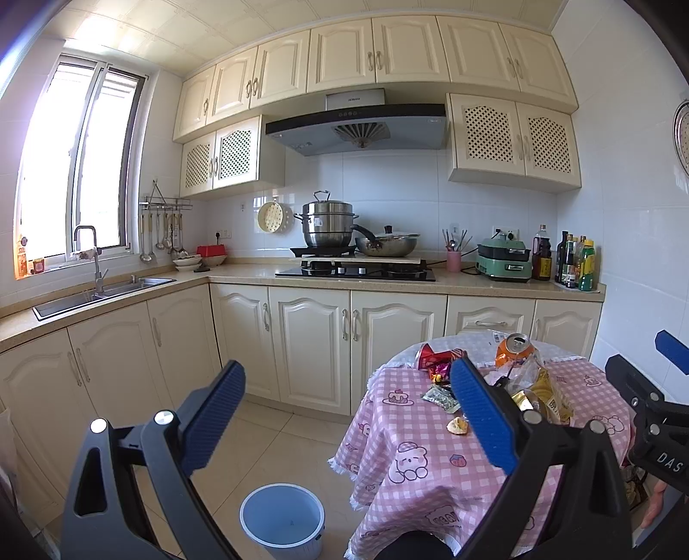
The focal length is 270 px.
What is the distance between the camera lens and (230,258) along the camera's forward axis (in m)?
1.976

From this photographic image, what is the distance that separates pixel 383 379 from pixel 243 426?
1.138 meters

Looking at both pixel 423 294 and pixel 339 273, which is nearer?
pixel 423 294

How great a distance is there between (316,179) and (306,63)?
2.610 ft

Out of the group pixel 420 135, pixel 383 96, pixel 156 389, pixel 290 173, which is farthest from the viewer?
pixel 290 173

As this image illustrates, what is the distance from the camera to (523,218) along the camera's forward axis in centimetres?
134.1

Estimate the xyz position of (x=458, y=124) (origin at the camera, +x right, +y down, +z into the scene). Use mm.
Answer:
(569, -833, 1074)

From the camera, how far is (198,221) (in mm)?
1853

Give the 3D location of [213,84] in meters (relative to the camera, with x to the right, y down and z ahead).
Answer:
(-0.938, -1.439, 1.272)

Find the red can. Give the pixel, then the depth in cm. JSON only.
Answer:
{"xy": [430, 355], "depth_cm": 48.3}

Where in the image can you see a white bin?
(282, 519)

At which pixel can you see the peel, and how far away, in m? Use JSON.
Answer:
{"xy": [457, 426], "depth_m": 0.341}

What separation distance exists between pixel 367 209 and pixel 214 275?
1.003m

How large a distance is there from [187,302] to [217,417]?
135.5 cm

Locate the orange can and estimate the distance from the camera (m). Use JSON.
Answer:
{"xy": [514, 349], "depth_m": 0.422}

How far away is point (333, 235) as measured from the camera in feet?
4.509

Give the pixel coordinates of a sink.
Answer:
[103, 295]

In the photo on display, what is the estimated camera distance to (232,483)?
84.1 cm

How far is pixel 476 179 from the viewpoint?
1.286 meters

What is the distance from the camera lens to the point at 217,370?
1428mm

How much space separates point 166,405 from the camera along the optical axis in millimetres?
1014

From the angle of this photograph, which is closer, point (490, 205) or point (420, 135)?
point (420, 135)
